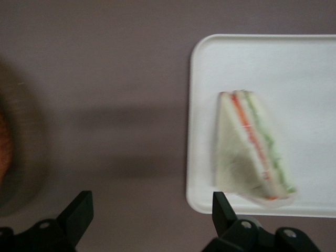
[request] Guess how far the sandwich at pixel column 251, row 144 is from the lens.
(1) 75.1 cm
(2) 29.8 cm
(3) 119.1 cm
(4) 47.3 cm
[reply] 2
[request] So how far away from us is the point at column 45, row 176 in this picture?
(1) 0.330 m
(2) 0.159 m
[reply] 1
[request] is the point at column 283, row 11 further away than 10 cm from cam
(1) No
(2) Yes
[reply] 2
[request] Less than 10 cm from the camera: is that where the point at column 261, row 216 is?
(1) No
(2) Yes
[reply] 1
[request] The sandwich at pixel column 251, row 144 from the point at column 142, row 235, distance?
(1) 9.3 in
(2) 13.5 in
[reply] 1
